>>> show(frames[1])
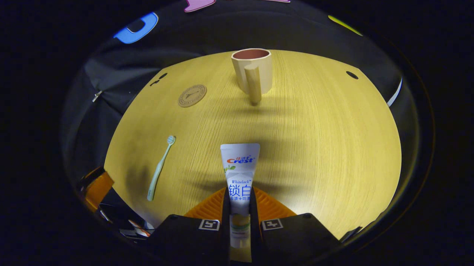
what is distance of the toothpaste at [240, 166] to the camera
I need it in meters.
0.119 m
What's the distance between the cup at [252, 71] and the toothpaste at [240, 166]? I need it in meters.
0.148 m
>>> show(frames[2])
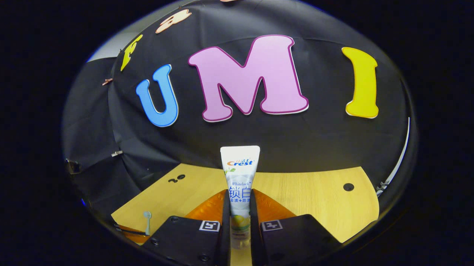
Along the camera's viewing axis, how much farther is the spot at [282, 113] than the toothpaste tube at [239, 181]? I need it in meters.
0.231 m
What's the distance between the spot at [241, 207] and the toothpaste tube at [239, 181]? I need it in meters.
0.036 m
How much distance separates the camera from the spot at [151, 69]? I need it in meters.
0.383 m
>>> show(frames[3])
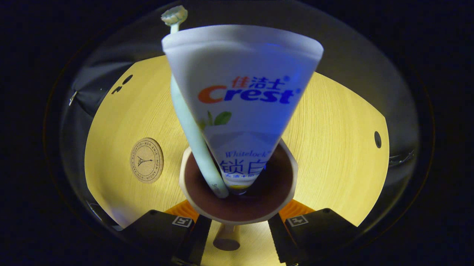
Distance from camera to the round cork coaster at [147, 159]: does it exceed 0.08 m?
yes
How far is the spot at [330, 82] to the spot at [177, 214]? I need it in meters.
0.407 m
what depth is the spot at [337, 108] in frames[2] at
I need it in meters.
0.276 m
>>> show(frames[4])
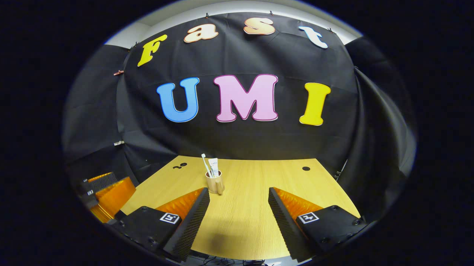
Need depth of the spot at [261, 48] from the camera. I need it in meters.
0.466 m
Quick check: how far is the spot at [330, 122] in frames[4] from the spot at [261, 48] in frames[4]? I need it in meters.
0.616 m
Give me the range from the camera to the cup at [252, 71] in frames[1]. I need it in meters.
0.154 m
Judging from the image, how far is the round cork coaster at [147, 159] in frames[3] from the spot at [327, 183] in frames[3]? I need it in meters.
0.322 m
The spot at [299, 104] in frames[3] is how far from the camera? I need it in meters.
0.195 m
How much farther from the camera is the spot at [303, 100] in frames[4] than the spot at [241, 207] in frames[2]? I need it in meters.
0.446 m
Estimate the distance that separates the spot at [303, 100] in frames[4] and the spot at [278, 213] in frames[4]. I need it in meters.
0.630 m
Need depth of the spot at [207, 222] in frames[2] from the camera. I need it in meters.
0.061 m
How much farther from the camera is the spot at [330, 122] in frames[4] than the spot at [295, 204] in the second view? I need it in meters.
0.245 m
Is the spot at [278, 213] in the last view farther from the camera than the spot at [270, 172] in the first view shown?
no
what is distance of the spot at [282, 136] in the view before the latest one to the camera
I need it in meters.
0.176 m
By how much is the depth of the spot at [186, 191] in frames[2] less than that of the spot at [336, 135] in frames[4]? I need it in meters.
0.098 m
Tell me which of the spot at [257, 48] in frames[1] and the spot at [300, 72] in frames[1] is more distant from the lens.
the spot at [300, 72] in frames[1]
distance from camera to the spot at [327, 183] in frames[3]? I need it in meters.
0.144 m
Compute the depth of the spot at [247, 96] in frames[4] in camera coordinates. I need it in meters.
0.589 m
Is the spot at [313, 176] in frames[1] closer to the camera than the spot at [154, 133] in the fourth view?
yes
